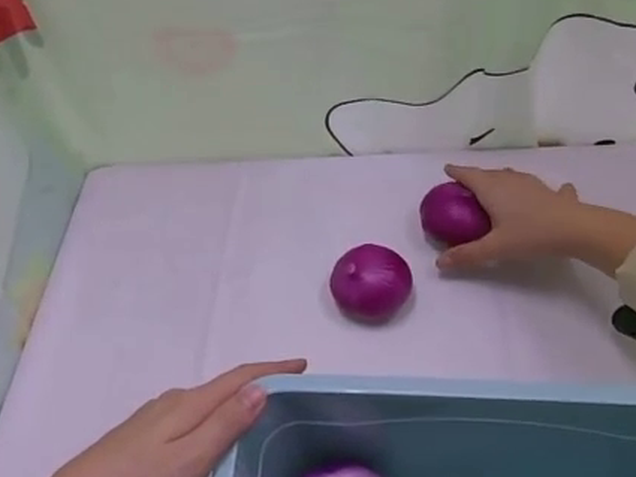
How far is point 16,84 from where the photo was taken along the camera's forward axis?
685mm

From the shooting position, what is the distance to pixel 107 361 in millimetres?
707

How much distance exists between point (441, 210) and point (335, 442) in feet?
0.840

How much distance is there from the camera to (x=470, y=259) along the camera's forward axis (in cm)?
69.1

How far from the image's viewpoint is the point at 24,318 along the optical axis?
2.416 feet

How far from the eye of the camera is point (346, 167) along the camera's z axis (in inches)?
32.63

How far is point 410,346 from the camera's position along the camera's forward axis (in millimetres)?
686

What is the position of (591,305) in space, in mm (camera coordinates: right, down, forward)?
(226, 57, 674)

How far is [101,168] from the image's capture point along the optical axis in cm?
87.6

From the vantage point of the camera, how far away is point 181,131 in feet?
2.660

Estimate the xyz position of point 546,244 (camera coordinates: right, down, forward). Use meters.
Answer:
(0.188, 0.001, 0.654)

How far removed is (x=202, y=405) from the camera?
1.551 ft

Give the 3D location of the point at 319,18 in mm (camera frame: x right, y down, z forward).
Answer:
(2, -221, 634)
